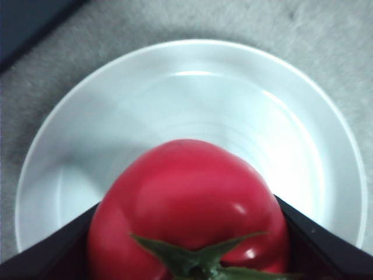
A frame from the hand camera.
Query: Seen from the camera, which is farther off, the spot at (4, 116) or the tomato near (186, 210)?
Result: the spot at (4, 116)
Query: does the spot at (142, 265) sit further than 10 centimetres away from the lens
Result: no
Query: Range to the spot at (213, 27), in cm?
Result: roughly 14.9 centimetres
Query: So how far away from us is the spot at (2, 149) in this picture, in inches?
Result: roughly 5.7 inches
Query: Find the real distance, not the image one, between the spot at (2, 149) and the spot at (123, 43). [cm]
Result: roughly 8.8 centimetres
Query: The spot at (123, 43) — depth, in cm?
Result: roughly 14.5 centimetres
